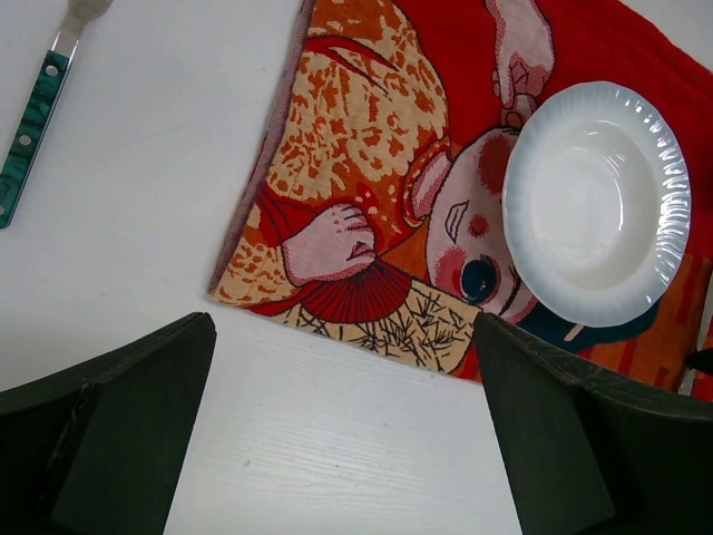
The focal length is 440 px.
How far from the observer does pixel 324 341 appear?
0.341 m

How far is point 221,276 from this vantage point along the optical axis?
0.980 ft

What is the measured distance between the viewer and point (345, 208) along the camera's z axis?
329 mm

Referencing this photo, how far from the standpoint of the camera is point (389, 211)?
1.131ft

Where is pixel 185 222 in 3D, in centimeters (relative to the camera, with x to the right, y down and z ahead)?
(-12.2, -3.6, 30.4)

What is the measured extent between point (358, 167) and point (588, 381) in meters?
0.267

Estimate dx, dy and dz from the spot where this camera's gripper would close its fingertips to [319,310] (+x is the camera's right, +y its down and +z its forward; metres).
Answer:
(-0.024, 0.011, 0.177)

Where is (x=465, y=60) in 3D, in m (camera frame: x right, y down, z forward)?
(0.088, -0.177, 0.359)

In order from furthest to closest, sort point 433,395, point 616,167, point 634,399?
point 616,167 → point 433,395 → point 634,399

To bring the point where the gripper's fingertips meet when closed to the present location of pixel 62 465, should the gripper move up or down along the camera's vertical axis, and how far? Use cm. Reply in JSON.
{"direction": "down", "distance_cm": 1.7}

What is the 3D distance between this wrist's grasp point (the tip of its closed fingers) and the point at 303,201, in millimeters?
181

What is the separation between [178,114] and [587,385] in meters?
0.303

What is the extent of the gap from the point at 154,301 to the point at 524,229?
28.4cm

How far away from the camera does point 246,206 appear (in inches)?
12.27

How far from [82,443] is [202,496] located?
0.279 m

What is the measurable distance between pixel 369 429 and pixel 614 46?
0.416 m

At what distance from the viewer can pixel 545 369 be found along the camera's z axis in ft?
0.309

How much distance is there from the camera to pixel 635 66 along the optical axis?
1.362 ft

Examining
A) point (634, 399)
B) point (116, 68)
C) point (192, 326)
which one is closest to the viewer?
point (634, 399)

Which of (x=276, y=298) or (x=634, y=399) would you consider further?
(x=276, y=298)

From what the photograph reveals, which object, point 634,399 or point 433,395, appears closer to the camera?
point 634,399

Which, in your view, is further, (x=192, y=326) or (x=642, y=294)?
(x=642, y=294)

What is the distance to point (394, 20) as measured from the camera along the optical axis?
33.4 cm

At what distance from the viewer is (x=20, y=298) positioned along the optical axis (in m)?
0.275

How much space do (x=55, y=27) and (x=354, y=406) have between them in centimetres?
33.3

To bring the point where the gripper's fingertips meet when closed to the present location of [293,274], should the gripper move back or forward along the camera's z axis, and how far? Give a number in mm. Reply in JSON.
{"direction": "forward", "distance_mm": 170}

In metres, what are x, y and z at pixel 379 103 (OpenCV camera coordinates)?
(0.015, -0.132, 0.335)
